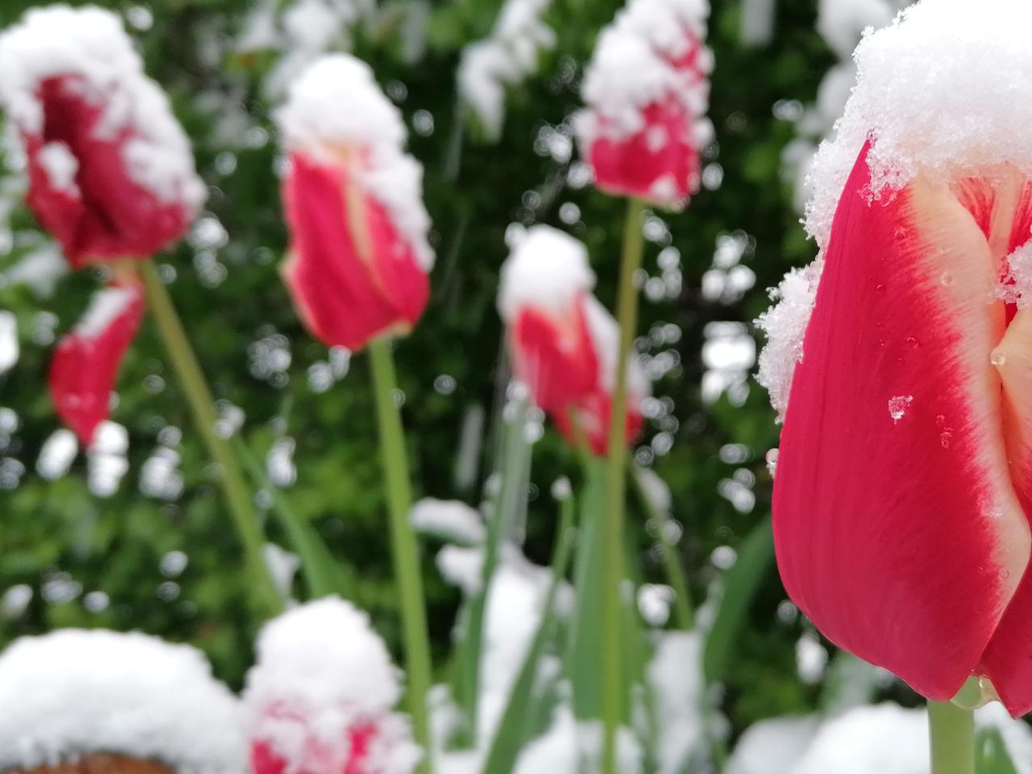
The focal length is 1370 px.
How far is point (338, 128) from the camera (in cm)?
28.9
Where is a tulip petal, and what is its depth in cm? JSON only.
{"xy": [899, 438], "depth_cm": 14.6}
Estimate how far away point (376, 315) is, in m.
0.303
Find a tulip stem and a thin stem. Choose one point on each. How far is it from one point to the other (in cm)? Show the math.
Tulip stem: pixel (213, 438), depth ~ 30.3 cm
Thin stem: pixel (405, 548), depth ~ 29.6 cm
Difference across the image ~ 4.9 cm
Depth difference = 30.3 - 29.6 = 0.7 cm
Total distance = sqrt(difference across the image**2 + depth difference**2) = sqrt(4.9**2 + 0.7**2) = 4.9 cm
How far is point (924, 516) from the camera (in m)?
0.147
